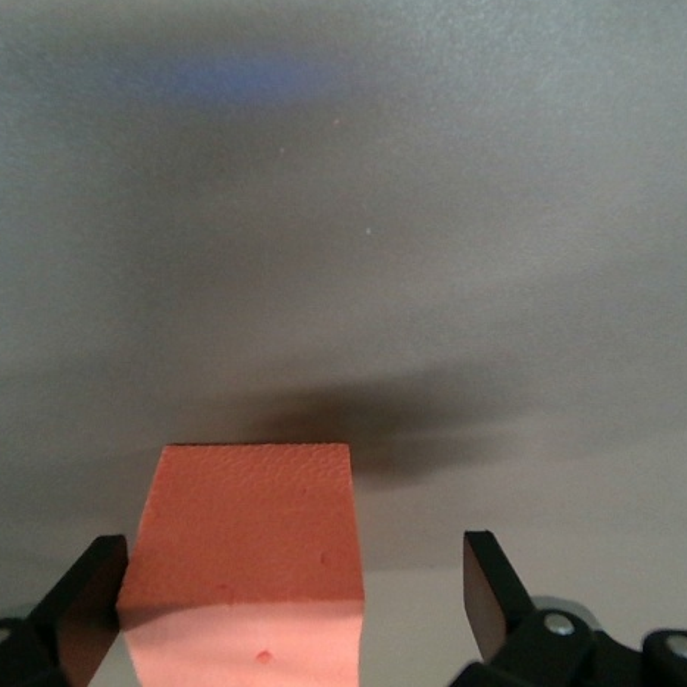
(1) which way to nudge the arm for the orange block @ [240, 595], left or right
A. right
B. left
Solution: B
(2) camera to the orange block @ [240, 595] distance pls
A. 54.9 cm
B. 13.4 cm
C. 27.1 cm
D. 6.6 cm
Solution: B
